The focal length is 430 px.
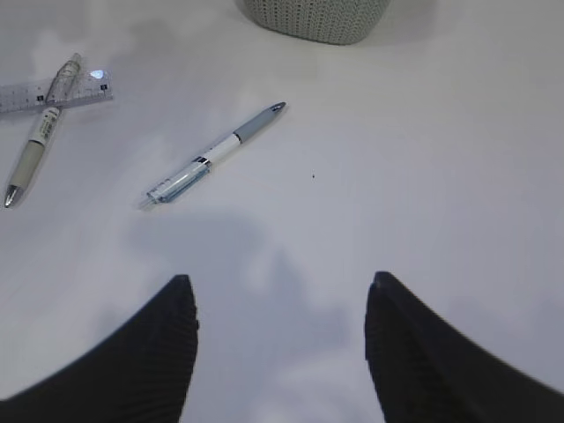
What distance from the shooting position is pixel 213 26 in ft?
1.353

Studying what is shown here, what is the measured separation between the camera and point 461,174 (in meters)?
0.355

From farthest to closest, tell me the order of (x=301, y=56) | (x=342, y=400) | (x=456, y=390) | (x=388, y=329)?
(x=301, y=56) → (x=342, y=400) → (x=388, y=329) → (x=456, y=390)

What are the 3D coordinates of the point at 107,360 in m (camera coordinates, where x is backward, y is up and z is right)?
(-0.077, -0.029, -0.031)

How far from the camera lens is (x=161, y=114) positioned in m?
0.365

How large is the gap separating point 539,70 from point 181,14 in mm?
342

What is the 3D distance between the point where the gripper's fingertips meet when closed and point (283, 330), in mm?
184

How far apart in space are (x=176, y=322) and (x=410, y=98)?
1.116ft

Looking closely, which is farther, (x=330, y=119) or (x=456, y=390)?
(x=330, y=119)

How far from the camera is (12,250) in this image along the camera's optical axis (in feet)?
1.006

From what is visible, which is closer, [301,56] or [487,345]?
[487,345]

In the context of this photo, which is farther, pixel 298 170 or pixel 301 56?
pixel 301 56

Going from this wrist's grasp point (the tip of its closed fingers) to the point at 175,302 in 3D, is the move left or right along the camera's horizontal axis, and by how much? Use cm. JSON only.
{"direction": "left", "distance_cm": 2.3}

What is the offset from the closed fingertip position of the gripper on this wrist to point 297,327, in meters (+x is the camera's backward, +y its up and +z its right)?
(-0.173, -0.065, 0.011)

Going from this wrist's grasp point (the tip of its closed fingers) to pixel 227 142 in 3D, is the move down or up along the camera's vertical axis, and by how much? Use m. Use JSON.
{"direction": "up", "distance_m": 0.067}

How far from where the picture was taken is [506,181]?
353 millimetres

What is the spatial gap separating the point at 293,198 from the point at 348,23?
164 mm

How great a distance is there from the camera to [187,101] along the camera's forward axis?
0.372m

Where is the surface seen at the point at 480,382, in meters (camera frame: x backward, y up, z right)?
(-0.069, -0.030, 0.031)

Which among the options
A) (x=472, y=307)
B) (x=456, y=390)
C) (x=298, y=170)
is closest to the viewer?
(x=456, y=390)

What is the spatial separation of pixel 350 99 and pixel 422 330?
0.319m

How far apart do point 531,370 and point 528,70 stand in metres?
0.270

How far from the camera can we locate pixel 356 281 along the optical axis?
12.21 inches

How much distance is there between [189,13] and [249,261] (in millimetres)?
255

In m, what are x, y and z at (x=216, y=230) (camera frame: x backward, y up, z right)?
(-0.321, -0.027, -0.050)

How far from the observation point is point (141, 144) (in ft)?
1.151

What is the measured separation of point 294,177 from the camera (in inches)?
13.59
